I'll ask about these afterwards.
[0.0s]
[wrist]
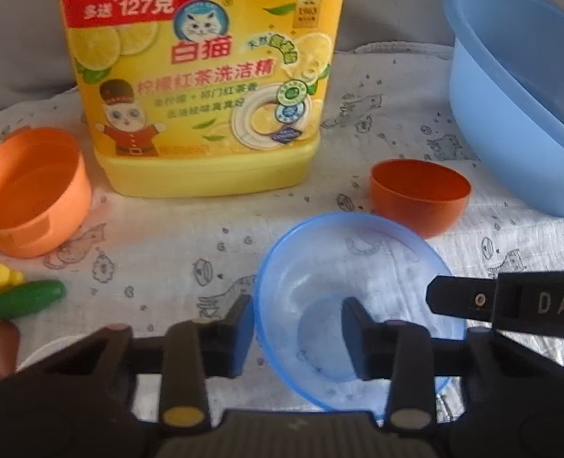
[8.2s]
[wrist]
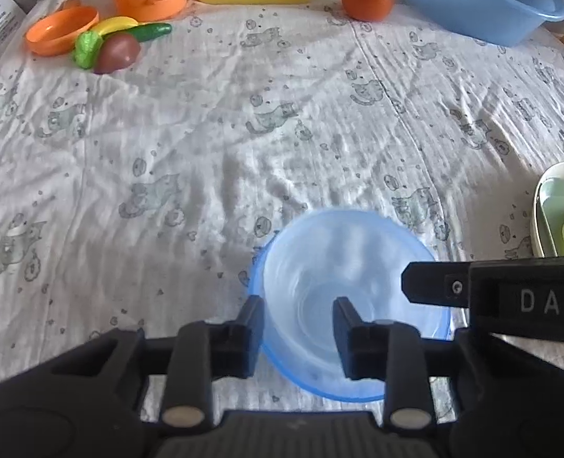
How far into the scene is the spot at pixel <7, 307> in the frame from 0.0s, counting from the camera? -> about 185 mm
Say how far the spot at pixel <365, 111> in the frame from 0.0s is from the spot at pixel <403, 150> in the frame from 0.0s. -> about 46 mm
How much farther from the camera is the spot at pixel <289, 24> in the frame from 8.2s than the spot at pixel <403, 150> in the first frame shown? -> 98 mm
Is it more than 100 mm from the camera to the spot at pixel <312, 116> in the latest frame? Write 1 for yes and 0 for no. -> 1
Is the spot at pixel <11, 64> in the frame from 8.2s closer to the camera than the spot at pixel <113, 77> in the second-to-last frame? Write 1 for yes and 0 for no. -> 0
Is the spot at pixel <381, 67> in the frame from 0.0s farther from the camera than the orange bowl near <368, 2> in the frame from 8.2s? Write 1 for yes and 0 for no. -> 0
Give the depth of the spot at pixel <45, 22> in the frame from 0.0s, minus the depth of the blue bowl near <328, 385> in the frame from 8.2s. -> 100 mm
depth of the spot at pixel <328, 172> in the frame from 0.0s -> about 274 mm
